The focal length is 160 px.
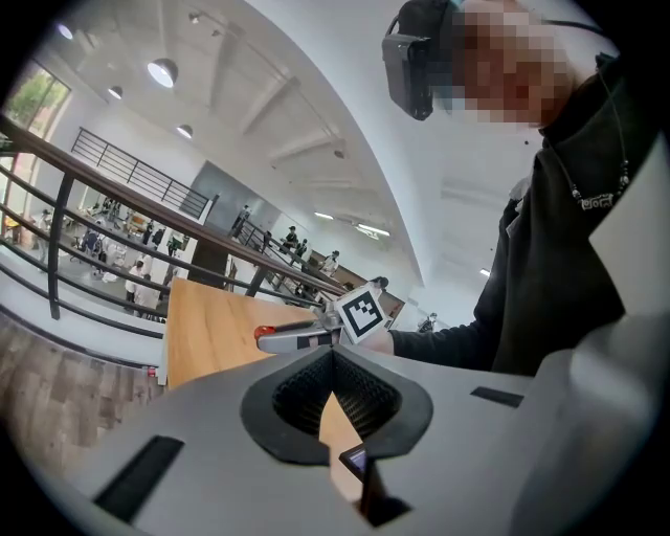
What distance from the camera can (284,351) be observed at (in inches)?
7.96

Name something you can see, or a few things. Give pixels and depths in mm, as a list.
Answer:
- strawberry (259, 333): 217 mm

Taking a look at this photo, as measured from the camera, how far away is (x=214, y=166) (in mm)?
2736

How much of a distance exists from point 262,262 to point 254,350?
1.437 feet

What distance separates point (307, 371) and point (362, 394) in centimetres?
3.4

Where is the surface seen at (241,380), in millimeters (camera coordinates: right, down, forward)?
(-46, 54, 63)

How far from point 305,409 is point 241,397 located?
0.139 ft

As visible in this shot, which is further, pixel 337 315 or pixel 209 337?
pixel 209 337

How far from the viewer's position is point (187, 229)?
0.533 meters

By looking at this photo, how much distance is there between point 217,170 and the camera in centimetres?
281.8

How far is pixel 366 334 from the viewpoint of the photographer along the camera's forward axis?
22.1 centimetres

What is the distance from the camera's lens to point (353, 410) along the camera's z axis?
0.082m

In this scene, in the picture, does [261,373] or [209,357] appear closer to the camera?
[261,373]

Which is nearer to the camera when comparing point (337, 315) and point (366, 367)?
point (366, 367)

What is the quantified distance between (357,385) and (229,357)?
1.601ft

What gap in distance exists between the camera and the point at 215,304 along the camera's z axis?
55.3cm

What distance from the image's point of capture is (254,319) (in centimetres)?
64.6

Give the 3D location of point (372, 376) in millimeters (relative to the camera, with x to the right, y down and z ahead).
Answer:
(20, 54, 73)
